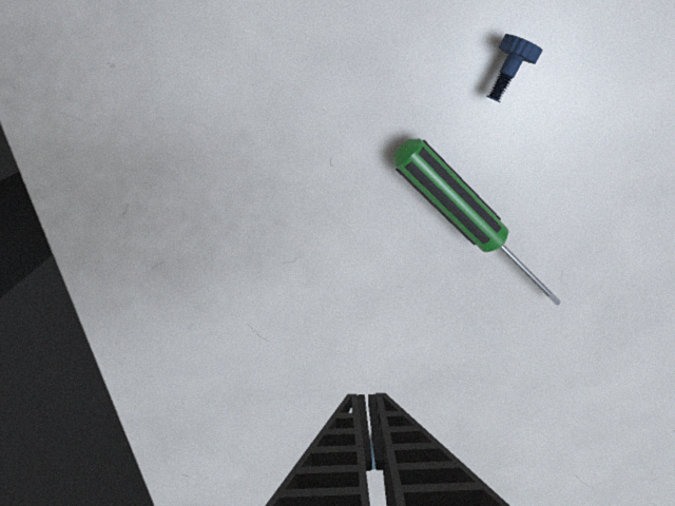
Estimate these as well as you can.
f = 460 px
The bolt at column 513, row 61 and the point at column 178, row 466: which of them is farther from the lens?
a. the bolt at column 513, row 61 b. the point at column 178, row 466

b

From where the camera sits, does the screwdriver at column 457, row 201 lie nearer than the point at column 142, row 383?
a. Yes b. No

a

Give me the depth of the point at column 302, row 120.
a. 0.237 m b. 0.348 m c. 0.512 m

a

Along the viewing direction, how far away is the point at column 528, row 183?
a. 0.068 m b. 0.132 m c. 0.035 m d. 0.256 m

d

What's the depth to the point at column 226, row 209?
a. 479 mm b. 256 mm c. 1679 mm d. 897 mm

b

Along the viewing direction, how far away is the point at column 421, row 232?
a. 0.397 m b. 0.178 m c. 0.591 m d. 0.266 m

d

